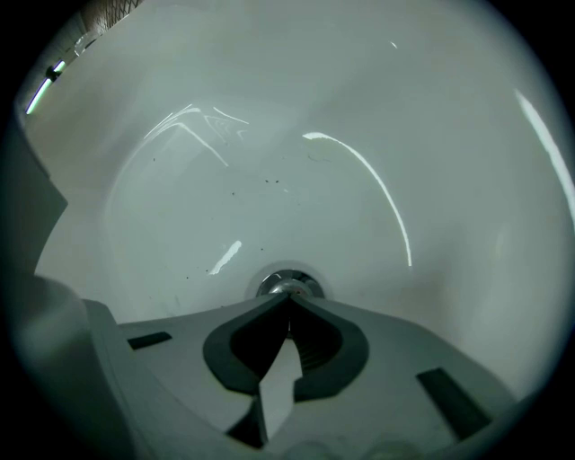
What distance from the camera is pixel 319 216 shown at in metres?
0.138

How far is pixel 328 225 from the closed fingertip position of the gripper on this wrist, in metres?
0.079

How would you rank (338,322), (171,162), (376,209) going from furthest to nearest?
(171,162) → (376,209) → (338,322)

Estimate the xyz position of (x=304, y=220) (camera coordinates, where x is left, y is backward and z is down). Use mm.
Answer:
(-17, -140, -7)

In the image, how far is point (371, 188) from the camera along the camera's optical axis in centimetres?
12.6

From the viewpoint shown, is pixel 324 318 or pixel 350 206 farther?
pixel 350 206

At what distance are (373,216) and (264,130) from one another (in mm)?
176

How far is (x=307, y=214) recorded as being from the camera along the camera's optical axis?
141mm

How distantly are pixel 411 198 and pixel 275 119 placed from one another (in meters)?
0.195

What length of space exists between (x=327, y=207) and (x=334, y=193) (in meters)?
0.018

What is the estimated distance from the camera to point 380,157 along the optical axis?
0.115 metres

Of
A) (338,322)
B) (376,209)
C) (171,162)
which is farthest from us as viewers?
(171,162)

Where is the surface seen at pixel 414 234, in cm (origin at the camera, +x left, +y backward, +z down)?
(-12.7, -10.7, 0.8)

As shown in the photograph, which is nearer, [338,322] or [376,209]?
[338,322]

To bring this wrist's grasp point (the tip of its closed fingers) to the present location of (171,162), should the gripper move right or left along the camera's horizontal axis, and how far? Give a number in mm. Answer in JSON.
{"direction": "left", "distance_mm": 192}

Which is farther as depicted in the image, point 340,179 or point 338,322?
point 340,179

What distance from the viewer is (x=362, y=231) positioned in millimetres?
128

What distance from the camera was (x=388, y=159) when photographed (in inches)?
4.38

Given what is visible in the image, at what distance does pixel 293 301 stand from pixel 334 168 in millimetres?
138

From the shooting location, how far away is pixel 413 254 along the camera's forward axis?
110mm

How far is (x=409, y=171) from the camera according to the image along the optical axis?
0.103m

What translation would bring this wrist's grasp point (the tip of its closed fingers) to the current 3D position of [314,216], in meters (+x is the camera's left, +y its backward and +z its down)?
(-0.035, -0.032, -0.063)

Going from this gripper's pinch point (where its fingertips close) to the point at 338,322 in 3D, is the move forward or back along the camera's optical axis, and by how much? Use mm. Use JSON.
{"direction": "back", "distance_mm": 47}

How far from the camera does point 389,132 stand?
10.6cm

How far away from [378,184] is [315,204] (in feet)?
0.229

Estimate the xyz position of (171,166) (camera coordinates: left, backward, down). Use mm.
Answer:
(195, -174, -101)

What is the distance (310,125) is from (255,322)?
0.203 metres
